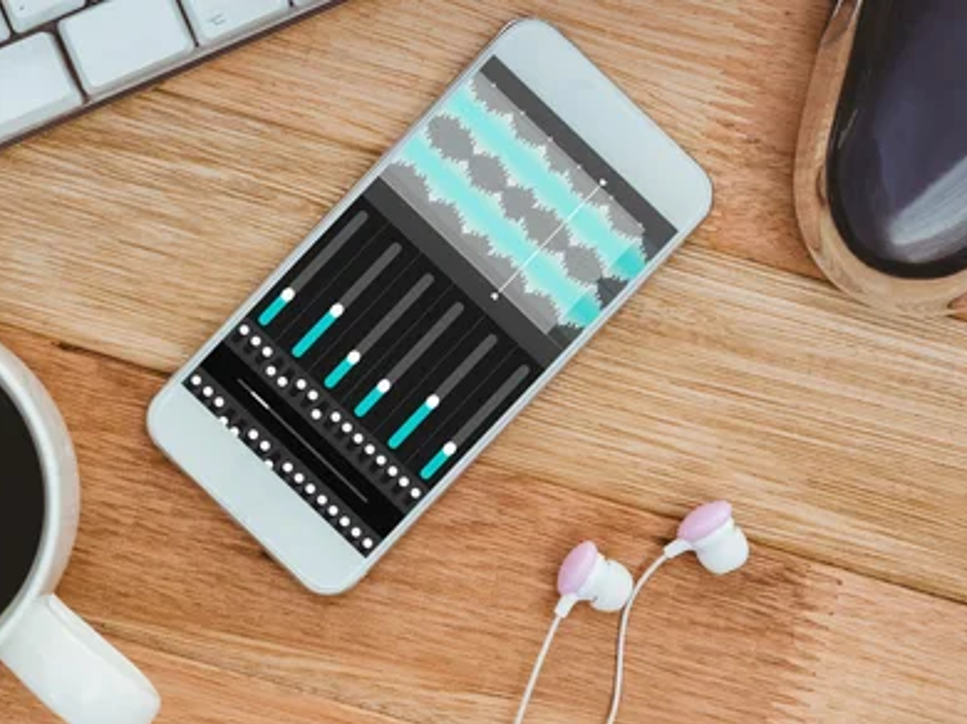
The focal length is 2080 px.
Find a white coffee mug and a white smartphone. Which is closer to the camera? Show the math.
White coffee mug: at (11, 635), depth ≈ 40.5 cm
White smartphone: at (432, 308), depth ≈ 47.5 cm
Depths: 40.5 < 47.5
Closer to the camera: white coffee mug
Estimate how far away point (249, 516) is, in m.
0.479
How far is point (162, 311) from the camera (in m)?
0.480
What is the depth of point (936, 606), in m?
0.482
